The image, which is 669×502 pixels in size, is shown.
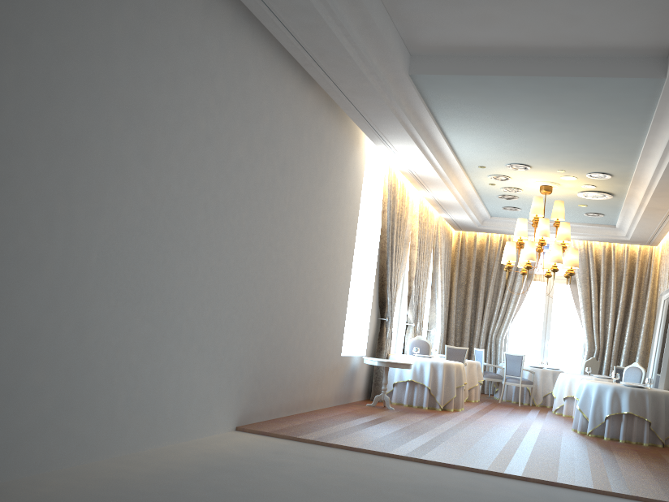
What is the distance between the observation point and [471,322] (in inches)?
726

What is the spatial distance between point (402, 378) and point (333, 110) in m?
5.07

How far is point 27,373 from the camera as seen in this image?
4829mm

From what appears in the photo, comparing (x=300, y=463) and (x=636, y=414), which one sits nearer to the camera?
(x=300, y=463)

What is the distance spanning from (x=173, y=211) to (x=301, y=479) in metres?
2.50

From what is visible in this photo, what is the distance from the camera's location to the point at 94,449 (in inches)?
219

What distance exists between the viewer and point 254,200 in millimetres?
7801

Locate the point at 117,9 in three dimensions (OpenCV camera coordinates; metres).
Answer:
(-1.60, -1.78, 5.35)

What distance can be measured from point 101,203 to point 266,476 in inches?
97.3

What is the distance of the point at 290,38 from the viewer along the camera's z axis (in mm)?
7383

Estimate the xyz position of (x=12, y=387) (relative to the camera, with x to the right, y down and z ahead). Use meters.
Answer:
(-2.06, 0.88, 4.72)

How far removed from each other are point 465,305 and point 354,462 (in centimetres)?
1196

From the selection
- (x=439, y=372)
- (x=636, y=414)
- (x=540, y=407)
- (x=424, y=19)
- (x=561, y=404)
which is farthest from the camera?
(x=540, y=407)

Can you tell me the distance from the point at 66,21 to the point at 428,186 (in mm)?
9527

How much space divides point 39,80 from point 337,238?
6.20 metres

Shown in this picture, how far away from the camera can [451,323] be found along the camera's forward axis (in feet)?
60.1

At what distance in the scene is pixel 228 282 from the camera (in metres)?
7.40

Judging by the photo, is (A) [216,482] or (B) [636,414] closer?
(A) [216,482]

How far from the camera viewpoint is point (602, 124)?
31.3 ft

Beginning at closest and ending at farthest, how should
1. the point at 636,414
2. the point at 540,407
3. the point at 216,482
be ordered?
the point at 216,482 → the point at 636,414 → the point at 540,407

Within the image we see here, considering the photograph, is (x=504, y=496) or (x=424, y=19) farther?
(x=424, y=19)

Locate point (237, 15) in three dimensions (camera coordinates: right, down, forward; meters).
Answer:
(-0.95, -2.31, 7.08)

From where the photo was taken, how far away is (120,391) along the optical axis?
5.82 m
